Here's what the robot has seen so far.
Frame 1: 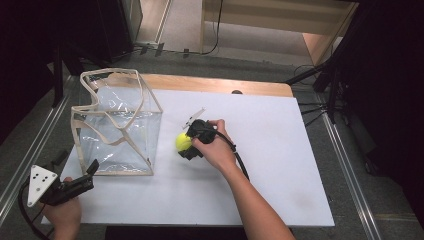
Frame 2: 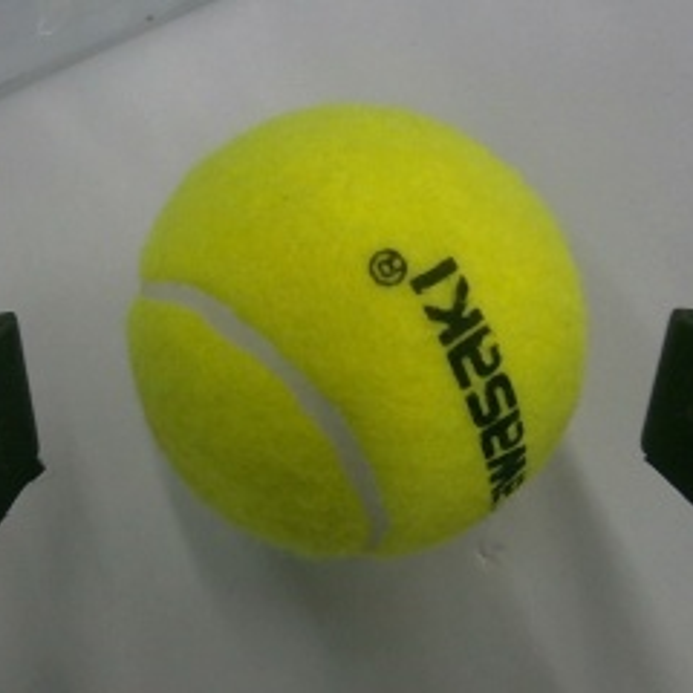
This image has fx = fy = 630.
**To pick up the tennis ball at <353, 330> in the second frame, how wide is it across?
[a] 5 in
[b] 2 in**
[b]

